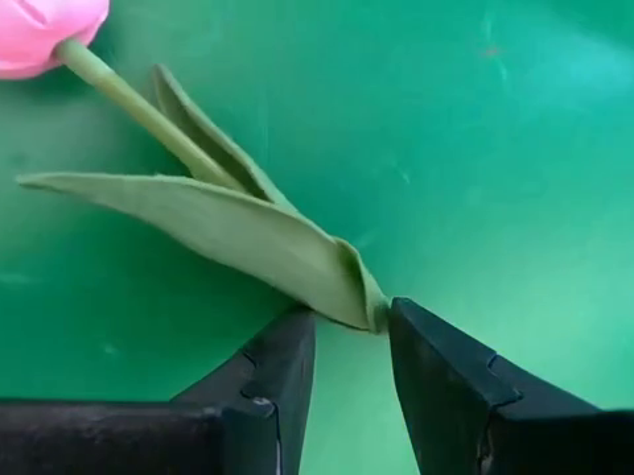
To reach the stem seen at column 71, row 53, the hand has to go left.
